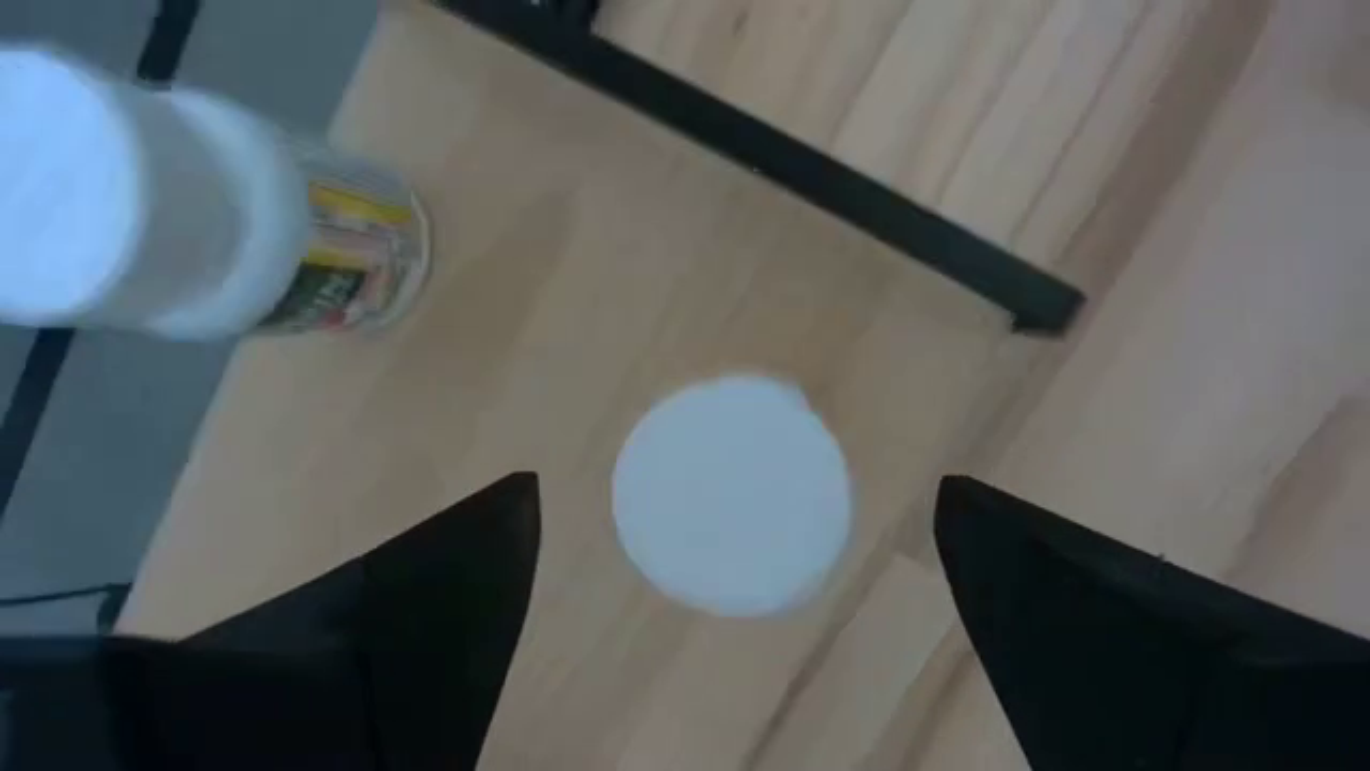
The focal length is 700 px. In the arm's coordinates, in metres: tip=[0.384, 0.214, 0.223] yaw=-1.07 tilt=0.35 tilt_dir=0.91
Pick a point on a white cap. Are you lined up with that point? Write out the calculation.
White cap: pixel (728, 493)
Where the gripper would land: (759, 493)
Error right in the picture ≈ -0.006 m
Error up in the picture ≈ 0.000 m
Picture right, in the arm's axes = (cos(yaw), sin(yaw)) = (cos(-1.07), sin(-1.07)) = (0.480, -0.877)
Picture up, in the arm's axes = (-sin(yaw), cos(yaw)) = (0.877, 0.480)
Move = error right × picture right + error up × picture up = -0.006 × (0.480, -0.877) + 0.000 × (0.877, 0.480) = (-0.003, 0.005) m
Target = tip + move = (0.384, 0.214) + (-0.003, 0.005) = (0.381, 0.219) m
Distance to move = √((-0.003)² + 0.005²) = 0.006 m
Lined up (within 0.02 m)? 0.006 < 0.02, so yes
